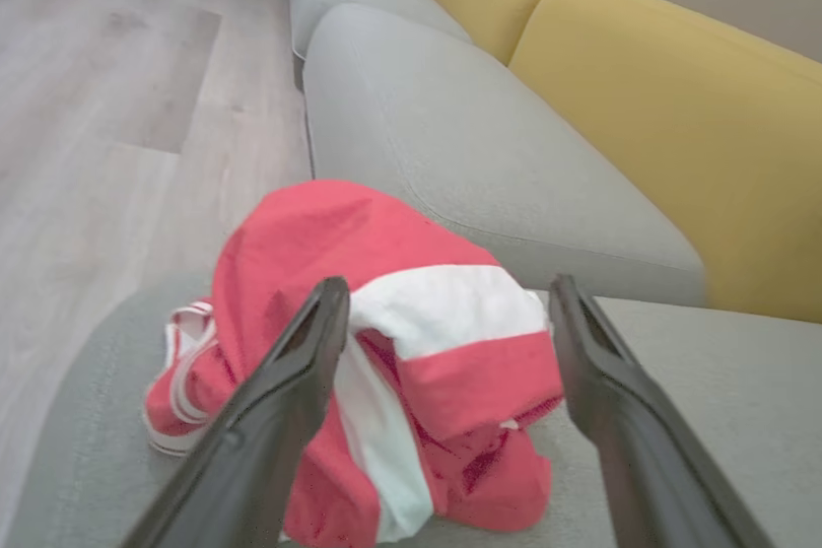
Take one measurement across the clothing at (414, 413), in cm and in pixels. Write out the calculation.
Real size ~ 20.3 cm
Edge pixels: (213, 276), (547, 503)
Size in pixels = sqrt((547 - 213)**2 + (503 - 276)**2) = 404 px
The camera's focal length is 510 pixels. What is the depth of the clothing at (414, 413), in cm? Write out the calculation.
Depth = focal length * real size / size in pixels = 510 * 20.3 / 404 = 25.6 cm
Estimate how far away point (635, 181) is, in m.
1.066
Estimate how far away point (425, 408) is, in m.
0.191
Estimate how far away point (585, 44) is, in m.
1.335
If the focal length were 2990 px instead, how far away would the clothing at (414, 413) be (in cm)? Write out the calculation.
Depth = focal length * real size / size in pixels = 2990 * 20.3 / 404 = 150.2 cm
